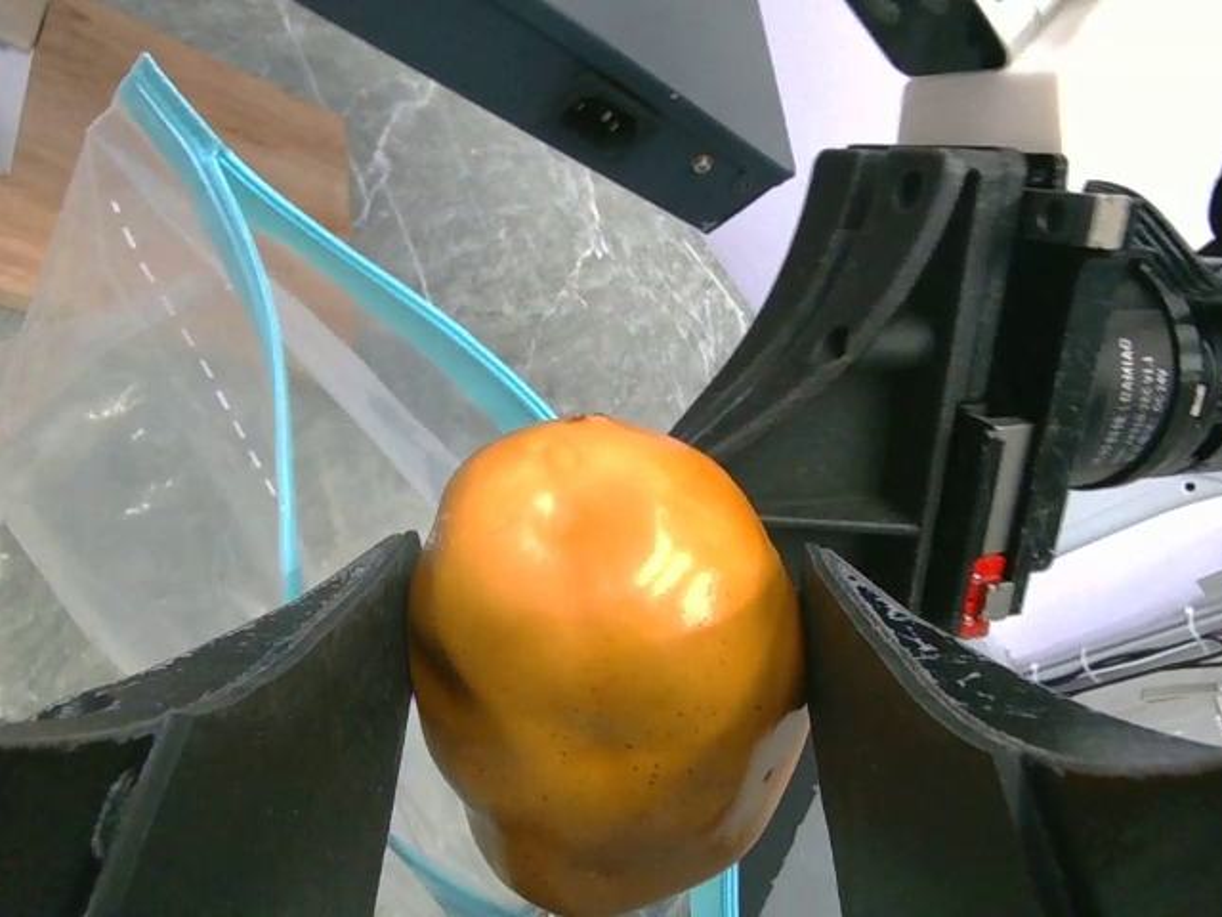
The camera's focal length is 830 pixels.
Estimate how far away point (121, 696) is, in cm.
7.8
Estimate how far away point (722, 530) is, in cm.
12.2
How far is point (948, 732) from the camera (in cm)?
7.2
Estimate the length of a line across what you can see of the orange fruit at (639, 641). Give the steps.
Real size ≈ 6.1 cm
Edges: (428, 747), (783, 570)
Apparent size = sqrt((783 - 428)^2 + (747 - 570)^2) = 397 px
